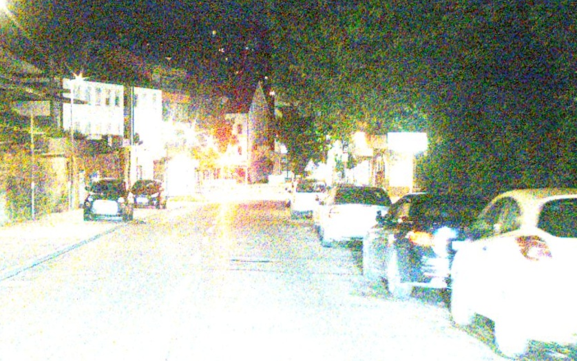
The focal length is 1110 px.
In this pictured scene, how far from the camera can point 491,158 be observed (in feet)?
95.1

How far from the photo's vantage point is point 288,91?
42991 millimetres

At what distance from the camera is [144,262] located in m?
21.7

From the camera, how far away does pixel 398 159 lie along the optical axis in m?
48.2

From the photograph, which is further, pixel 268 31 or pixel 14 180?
pixel 268 31

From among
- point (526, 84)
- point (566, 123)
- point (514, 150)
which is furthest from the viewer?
point (514, 150)

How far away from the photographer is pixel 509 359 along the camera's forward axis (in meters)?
10.1

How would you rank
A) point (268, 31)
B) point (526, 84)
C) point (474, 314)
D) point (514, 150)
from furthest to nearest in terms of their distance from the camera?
point (268, 31)
point (514, 150)
point (526, 84)
point (474, 314)

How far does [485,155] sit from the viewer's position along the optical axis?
29967mm

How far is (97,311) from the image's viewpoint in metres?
13.6

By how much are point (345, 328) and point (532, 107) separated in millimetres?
15761

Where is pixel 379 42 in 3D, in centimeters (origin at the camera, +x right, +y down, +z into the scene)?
(202, -292, 2471)

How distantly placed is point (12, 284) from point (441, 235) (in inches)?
280

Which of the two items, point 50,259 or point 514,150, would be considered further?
point 514,150

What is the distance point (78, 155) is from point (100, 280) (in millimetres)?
44554

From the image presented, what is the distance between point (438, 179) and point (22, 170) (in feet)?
48.6

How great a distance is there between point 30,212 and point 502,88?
20.8 meters

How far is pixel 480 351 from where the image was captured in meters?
10.6

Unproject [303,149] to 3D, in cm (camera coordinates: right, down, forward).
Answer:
(103, -207, 7658)

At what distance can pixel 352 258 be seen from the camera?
920 inches

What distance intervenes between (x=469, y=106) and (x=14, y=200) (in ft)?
49.3

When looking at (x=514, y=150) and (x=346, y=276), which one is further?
(x=514, y=150)

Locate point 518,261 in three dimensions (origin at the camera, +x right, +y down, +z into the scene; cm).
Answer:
(211, 70, 1023)
